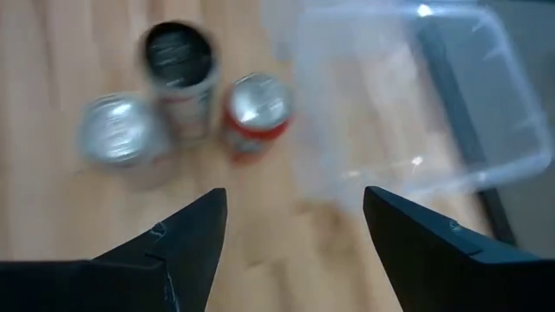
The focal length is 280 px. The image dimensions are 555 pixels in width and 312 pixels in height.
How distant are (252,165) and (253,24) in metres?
0.21

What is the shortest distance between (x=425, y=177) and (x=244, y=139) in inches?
11.90

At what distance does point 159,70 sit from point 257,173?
188 millimetres

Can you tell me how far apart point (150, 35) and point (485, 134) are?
51.7 centimetres

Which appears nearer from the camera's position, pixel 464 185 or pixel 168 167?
pixel 168 167

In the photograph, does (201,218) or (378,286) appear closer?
(201,218)

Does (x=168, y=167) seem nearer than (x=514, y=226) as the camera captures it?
Yes

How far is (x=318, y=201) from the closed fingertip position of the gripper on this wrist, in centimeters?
26.2

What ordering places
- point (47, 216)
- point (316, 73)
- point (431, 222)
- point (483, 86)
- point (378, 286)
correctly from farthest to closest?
point (483, 86), point (316, 73), point (378, 286), point (47, 216), point (431, 222)

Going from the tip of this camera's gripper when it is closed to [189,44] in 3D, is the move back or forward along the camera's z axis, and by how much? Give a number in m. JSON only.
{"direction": "forward", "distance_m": 0.094}

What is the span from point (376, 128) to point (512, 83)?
31.7 centimetres

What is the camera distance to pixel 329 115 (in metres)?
0.40

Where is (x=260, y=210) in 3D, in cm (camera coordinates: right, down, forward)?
(-1.7, 6.6, 34.1)

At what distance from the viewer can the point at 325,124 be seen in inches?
15.48

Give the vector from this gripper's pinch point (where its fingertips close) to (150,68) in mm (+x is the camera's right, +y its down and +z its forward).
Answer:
(-96, -78, 83)

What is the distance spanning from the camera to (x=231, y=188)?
339 millimetres

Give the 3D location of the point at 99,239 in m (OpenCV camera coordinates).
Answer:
(-0.183, 0.088, 0.291)

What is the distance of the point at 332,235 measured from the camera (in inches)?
14.06

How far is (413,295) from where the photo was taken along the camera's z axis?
0.08m

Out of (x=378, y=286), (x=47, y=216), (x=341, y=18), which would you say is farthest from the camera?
(x=341, y=18)

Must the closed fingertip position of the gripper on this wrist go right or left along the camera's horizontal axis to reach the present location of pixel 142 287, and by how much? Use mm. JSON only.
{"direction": "left", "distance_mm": 34}

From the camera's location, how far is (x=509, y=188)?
450 millimetres

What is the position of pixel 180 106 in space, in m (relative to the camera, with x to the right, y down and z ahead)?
(-0.073, -0.038, 0.220)

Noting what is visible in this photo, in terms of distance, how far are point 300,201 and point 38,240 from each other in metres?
0.28

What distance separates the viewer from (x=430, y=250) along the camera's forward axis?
69 mm

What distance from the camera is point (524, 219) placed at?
44.2cm

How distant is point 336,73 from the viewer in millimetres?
419
